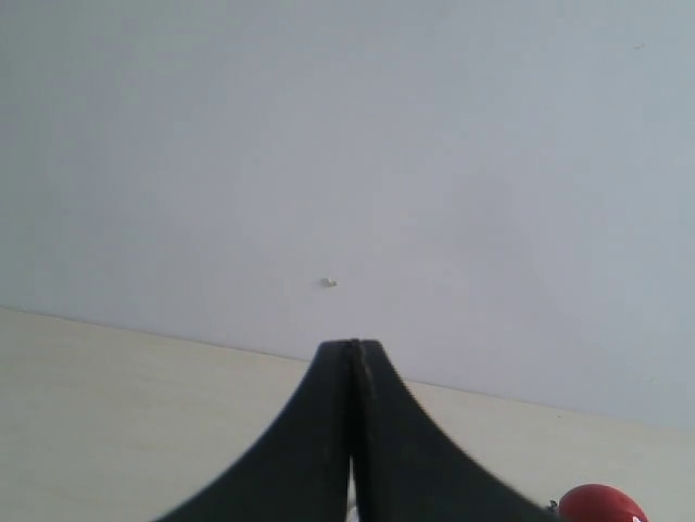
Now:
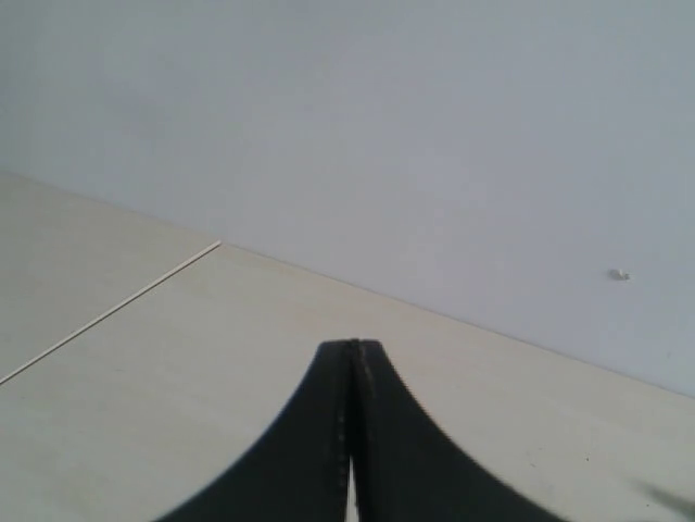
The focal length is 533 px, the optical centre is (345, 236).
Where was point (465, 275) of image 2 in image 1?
[194, 298]
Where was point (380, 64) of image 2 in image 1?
[80, 89]
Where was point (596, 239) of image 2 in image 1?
[307, 255]
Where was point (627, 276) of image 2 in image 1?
[334, 283]
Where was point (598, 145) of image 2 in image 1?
[300, 173]
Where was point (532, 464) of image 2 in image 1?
hidden
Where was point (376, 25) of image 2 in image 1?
[70, 48]
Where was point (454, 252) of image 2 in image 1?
[181, 277]
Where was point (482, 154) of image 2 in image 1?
[199, 182]
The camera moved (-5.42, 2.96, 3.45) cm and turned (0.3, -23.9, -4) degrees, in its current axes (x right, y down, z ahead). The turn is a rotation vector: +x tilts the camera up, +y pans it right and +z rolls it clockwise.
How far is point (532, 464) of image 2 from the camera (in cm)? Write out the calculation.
Match in image 1: hidden, so can't triangulate
Estimated depth ≈ 47.6 cm
